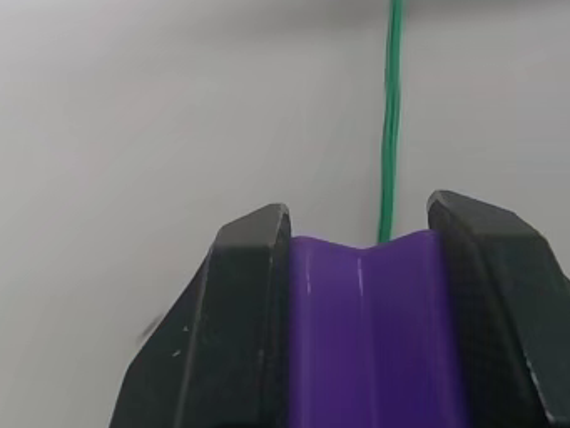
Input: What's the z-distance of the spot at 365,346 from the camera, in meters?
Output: 0.082
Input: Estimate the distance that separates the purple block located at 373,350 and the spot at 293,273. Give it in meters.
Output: 0.014
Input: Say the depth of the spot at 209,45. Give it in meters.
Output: 0.163
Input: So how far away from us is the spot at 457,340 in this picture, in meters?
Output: 0.077
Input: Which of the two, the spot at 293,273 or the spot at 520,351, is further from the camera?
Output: spot at 293,273
